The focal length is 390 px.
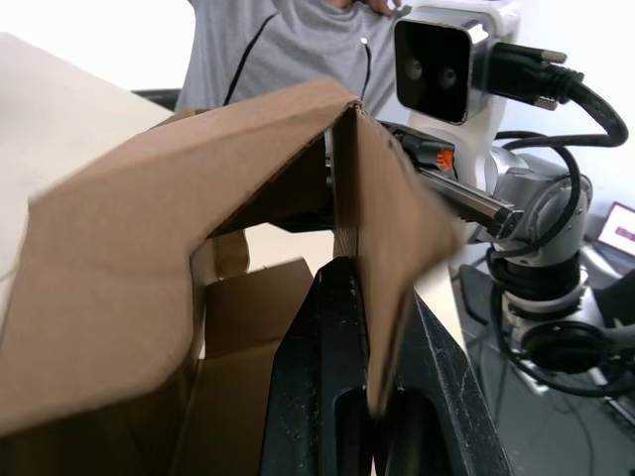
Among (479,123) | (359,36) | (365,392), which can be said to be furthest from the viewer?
(359,36)

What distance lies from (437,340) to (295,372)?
2.5cm

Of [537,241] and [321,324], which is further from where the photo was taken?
[537,241]

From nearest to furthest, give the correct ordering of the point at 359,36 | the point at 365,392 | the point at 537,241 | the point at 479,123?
the point at 365,392 → the point at 479,123 → the point at 537,241 → the point at 359,36

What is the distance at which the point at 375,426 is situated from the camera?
62mm

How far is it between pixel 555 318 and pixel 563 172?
12.8cm

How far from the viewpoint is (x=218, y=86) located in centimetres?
84.5

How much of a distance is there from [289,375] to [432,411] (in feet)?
0.073

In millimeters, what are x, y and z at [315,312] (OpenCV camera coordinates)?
(-1, 14, 71)

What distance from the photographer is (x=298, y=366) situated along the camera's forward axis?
0.063 m

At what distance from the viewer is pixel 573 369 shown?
0.315 metres

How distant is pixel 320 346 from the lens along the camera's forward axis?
6.4 cm

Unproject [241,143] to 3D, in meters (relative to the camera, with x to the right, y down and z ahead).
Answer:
(-0.013, -0.016, 0.066)

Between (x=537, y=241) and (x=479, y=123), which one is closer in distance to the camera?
(x=479, y=123)

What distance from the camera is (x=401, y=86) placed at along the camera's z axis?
18.2 centimetres

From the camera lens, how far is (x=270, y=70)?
32.32 inches

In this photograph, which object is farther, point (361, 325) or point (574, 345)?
point (574, 345)

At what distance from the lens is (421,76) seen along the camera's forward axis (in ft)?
0.554

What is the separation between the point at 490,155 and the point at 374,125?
15.9 cm

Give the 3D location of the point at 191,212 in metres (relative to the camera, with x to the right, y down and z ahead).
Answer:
(-0.020, -0.004, 0.063)

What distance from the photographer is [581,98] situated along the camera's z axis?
141 mm

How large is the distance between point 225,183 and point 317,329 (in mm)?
29

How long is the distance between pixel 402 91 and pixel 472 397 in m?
0.153
